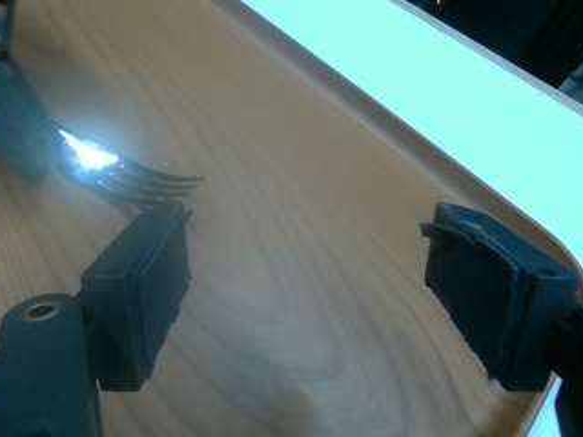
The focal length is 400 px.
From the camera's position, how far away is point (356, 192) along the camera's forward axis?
202 mm

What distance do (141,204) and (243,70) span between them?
0.424 ft

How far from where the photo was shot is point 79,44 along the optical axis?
0.720 ft

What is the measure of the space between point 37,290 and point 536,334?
0.451ft

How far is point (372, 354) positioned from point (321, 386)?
0.025m

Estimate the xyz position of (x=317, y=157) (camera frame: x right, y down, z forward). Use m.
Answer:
(0.014, -0.032, 0.212)

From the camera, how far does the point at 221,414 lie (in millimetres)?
118

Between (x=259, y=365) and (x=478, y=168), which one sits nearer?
(x=259, y=365)

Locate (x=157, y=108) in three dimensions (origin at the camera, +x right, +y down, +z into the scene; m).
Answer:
(-0.069, -0.057, 0.202)

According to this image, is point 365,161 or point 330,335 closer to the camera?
point 330,335

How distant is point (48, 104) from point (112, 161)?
0.050m

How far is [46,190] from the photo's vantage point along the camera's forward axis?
0.151 m

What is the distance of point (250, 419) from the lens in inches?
4.70

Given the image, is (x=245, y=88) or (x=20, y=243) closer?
(x=20, y=243)

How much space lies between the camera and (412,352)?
0.497 feet

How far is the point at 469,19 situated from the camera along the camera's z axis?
167.0 centimetres

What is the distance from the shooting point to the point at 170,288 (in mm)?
87

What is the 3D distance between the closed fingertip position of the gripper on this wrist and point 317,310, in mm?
48

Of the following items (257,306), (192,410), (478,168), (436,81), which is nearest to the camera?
(192,410)

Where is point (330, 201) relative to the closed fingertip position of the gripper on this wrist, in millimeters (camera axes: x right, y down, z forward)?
(14, -15, 81)

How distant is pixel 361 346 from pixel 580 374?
8.8 cm

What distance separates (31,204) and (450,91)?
305 mm

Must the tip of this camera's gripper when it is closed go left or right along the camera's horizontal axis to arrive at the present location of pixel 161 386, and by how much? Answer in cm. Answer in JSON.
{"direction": "left", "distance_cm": 4.4}

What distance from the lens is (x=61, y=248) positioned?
5.39 inches

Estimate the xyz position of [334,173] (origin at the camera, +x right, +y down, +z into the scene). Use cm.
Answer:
(2.2, -2.3, 20.7)

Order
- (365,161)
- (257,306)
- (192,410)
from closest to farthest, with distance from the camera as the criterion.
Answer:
(192,410), (257,306), (365,161)

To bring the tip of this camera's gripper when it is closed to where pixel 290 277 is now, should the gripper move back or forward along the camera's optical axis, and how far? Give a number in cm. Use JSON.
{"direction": "forward", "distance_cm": 4.5}
